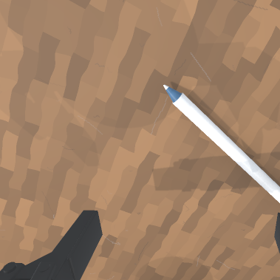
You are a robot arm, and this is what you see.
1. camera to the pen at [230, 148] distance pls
15.7 cm
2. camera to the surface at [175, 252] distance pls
22.2 cm
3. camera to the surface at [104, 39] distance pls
15.1 cm
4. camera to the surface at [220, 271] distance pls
22.6 cm
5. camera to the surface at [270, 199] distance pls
18.0 cm
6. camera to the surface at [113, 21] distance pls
14.5 cm
